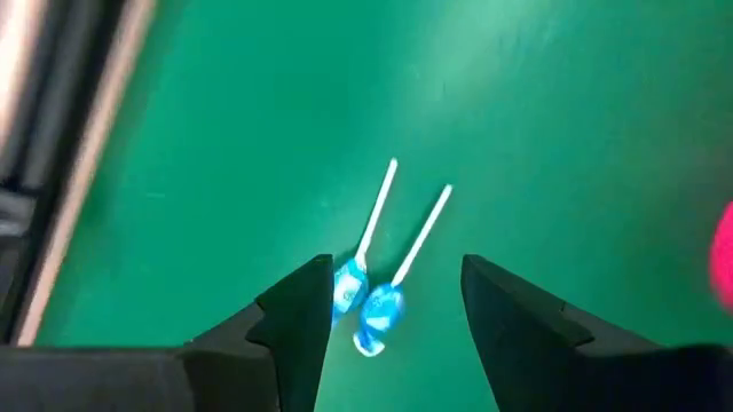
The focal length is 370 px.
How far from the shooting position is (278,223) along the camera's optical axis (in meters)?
0.186

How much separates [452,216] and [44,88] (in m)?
0.191

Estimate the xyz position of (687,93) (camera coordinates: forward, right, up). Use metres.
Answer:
(0.172, 0.150, 0.055)

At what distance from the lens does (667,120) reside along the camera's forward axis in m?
0.176

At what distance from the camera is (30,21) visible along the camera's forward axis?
14.7 cm

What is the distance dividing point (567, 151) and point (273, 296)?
6.37 inches

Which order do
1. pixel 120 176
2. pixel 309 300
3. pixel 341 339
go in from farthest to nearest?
pixel 341 339
pixel 120 176
pixel 309 300

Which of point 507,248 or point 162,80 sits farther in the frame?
point 507,248

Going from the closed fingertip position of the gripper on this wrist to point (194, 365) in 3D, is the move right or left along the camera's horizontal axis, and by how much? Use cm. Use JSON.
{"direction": "left", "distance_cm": 2.7}

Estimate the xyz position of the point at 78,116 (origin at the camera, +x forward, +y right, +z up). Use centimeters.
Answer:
(16.6, -13.1, 4.2)

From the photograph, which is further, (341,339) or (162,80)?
(341,339)

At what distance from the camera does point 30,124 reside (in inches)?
6.26

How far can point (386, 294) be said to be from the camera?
7.32 inches

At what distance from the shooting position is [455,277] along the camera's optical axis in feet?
0.645

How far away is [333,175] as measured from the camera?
7.08 inches

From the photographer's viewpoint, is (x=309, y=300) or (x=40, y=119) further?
(x=40, y=119)

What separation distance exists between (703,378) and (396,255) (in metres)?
0.155

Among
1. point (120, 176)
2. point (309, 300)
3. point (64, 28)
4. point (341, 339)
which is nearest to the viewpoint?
point (309, 300)

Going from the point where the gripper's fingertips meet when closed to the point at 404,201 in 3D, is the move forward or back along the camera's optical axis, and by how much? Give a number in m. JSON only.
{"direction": "forward", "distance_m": 0.075}

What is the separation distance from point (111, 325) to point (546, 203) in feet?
0.789

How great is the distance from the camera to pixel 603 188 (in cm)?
18.5

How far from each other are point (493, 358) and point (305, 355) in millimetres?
44

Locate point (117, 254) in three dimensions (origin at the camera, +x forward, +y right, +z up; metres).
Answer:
(0.189, -0.129, -0.023)

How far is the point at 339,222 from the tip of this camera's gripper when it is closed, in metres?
0.082

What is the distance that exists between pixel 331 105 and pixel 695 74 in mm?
169

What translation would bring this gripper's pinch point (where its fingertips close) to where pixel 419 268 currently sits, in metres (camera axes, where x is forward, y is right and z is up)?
(0.085, 0.017, -0.012)

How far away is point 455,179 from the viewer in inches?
7.15
